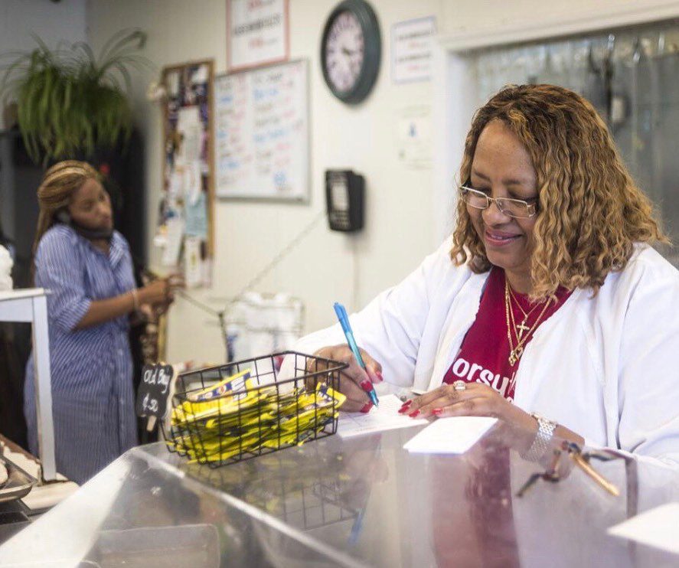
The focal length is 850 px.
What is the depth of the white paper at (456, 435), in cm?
117.1
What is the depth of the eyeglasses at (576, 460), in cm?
100.8
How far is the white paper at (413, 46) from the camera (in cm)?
332.2
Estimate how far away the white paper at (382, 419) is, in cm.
130.4
